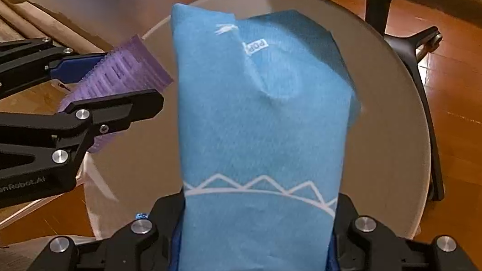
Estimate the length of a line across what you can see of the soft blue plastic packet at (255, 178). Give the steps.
True span ≈ 4.8 cm
Edge pixels: (180, 174), (340, 184)
Apparent span = √((340 − 180)² + (184 − 174)²) = 160 px
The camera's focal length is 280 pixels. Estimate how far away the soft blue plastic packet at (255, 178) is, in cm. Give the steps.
Depth = focal length × true span / apparent span = 280 × 4.8 / 160 = 8.4 cm
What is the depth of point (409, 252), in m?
0.07
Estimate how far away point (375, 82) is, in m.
0.18
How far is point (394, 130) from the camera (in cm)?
16.5
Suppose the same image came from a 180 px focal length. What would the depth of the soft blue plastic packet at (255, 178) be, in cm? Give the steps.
Depth = focal length × true span / apparent span = 180 × 4.8 / 160 = 5.4 cm
